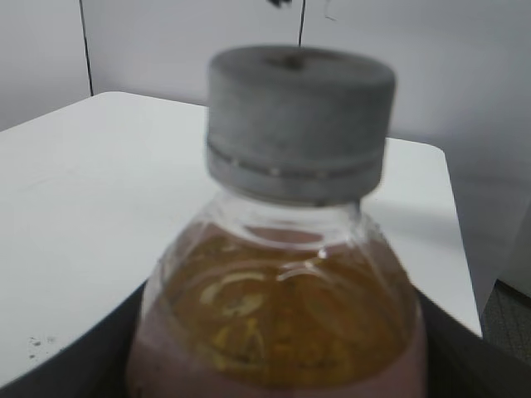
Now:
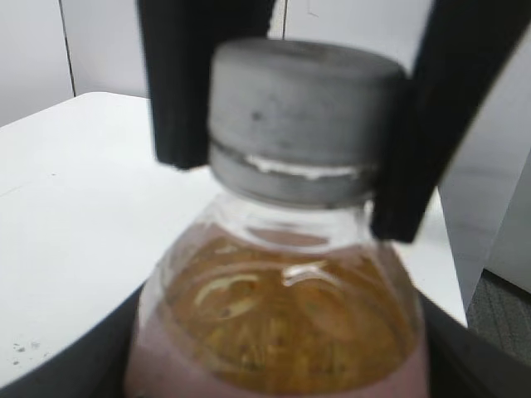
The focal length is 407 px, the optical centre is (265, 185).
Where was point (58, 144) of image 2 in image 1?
[76, 142]
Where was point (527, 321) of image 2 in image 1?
out of view
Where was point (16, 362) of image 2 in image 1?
[32, 356]
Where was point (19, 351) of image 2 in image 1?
[35, 344]
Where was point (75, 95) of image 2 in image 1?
[92, 95]
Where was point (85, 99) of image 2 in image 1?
[103, 98]
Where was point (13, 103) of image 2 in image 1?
[33, 100]
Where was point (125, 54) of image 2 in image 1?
[143, 55]
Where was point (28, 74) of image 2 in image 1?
[48, 72]
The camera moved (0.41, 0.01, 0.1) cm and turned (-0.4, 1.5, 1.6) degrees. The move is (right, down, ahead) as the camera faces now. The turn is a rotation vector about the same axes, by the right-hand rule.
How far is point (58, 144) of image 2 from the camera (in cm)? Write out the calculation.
Match in image 1: (76, 142)
Lens distortion: small
Corrected for the turn = (76, 142) rotated by (0.4, -1.5, -1.6) degrees = (62, 144)
Disparity in x = 62 - 58 = 4 px, too small to triangulate
Estimated depth ≈ 53.4 cm
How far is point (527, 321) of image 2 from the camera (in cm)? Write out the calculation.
Match in image 1: out of view, so can't triangulate
Estimated depth ≈ 111.5 cm
